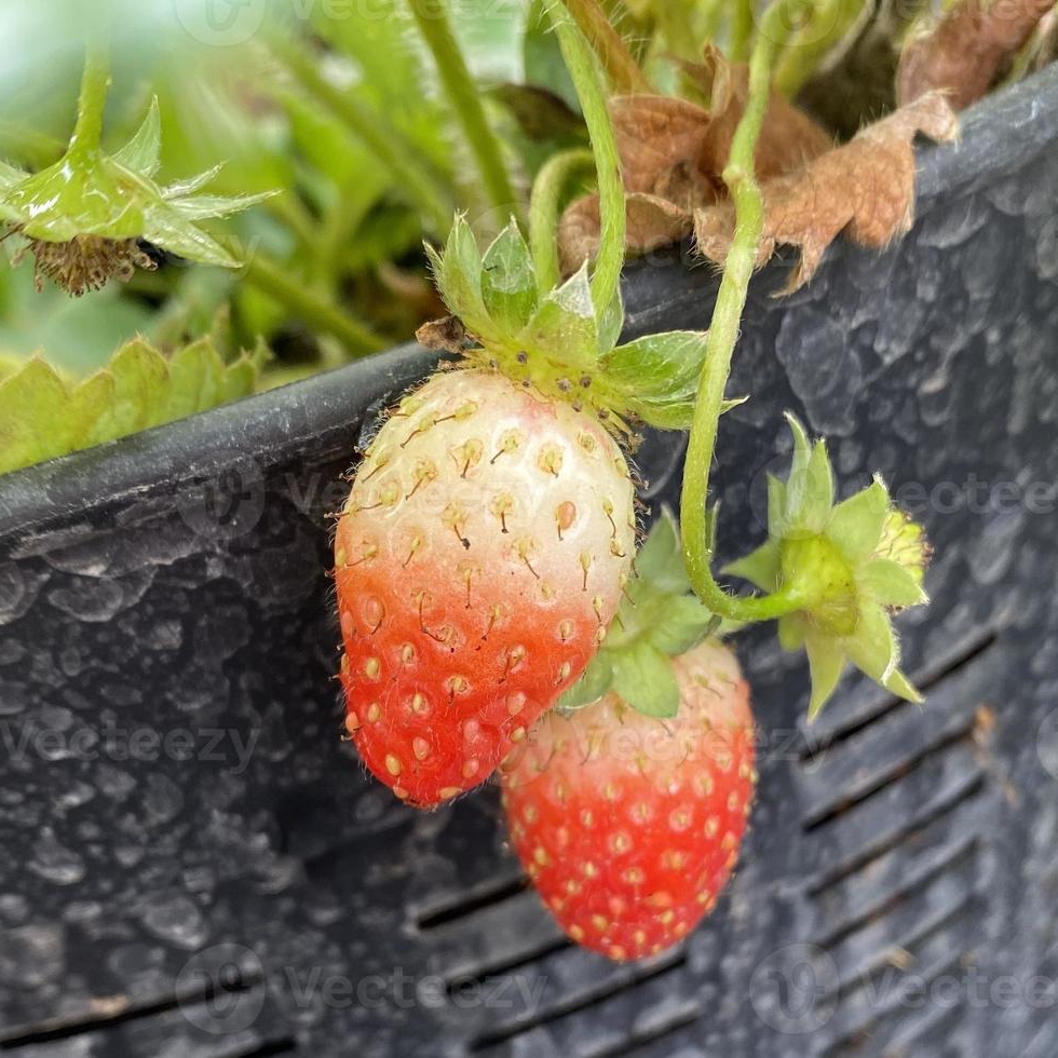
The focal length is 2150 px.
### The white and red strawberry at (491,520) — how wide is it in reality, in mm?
21 mm

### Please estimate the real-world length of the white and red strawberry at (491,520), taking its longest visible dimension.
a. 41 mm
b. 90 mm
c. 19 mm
a.

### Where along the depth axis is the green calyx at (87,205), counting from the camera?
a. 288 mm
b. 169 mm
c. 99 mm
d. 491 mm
b.

